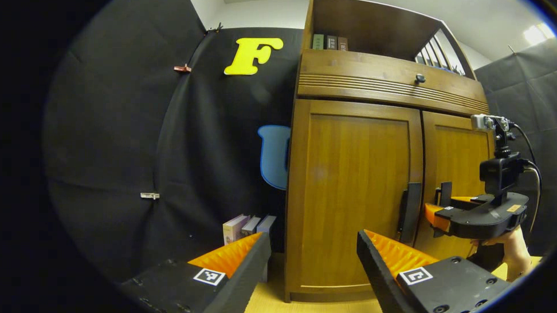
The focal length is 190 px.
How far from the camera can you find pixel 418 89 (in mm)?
306

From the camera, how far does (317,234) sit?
1.084ft

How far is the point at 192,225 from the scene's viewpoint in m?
0.755

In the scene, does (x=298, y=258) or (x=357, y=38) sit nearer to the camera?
(x=298, y=258)

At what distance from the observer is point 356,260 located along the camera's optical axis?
0.314 metres

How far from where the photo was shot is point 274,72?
852mm

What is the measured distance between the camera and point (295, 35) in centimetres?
89.0

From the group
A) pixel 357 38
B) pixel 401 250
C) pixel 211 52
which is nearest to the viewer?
pixel 401 250

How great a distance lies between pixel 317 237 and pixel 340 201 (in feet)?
0.318

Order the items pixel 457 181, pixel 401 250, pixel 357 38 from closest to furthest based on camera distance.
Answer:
pixel 401 250
pixel 457 181
pixel 357 38

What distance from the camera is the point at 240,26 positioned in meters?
0.931

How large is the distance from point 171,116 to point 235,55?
0.507m

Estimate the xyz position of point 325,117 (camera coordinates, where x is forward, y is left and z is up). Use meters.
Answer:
(0.346, -0.091, 0.089)

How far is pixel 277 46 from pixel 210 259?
1.109 metres

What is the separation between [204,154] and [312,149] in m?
0.606

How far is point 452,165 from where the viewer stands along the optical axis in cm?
27.7

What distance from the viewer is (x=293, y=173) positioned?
0.340 metres

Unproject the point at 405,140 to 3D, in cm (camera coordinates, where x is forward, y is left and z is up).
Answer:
(31.1, -26.0, 3.5)

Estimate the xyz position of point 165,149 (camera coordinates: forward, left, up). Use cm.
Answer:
(75.6, 54.1, 2.7)

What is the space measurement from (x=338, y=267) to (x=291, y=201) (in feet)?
0.682

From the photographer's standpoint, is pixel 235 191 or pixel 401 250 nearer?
pixel 401 250

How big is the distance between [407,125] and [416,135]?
1.27 inches

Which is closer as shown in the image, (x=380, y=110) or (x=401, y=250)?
(x=401, y=250)
